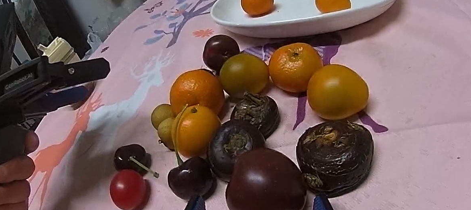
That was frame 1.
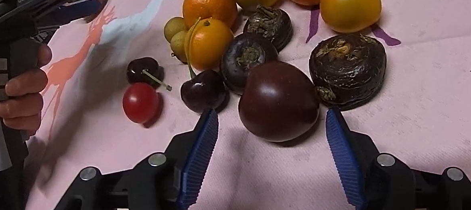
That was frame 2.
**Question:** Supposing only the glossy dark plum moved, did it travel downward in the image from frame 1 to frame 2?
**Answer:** no

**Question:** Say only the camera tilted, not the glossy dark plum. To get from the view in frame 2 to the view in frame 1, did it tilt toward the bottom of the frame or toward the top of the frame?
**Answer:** toward the top of the frame

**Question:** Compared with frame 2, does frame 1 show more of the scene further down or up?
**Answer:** up

